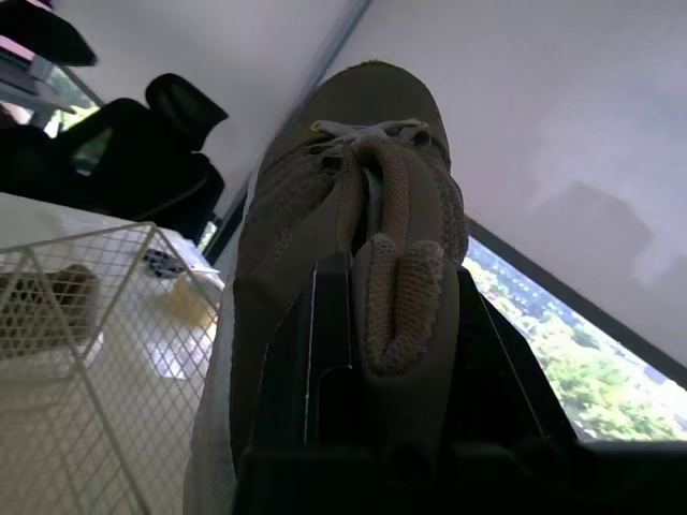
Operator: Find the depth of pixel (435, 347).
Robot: 0.066 meters.
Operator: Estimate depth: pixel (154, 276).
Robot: 0.720 meters.
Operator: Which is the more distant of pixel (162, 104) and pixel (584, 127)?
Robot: Pixel (162, 104).
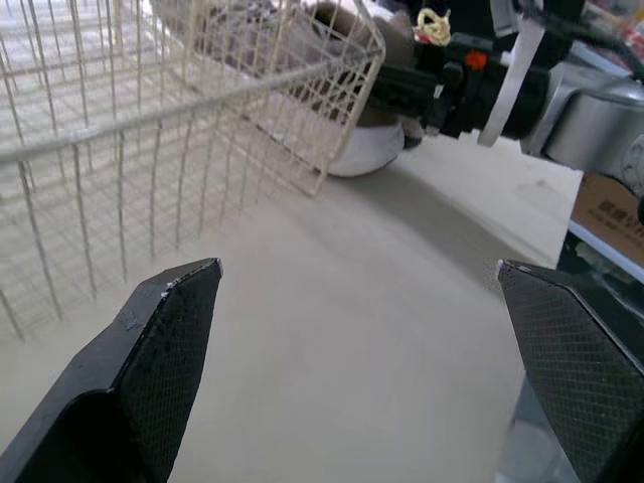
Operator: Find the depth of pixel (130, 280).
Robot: 0.194 meters.
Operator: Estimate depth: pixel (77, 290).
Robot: 0.182 meters.
